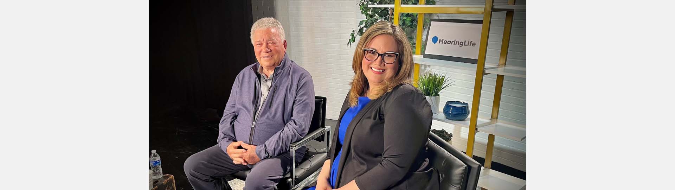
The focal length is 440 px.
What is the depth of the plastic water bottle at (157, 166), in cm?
227.0
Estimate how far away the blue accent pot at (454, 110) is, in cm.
177.7
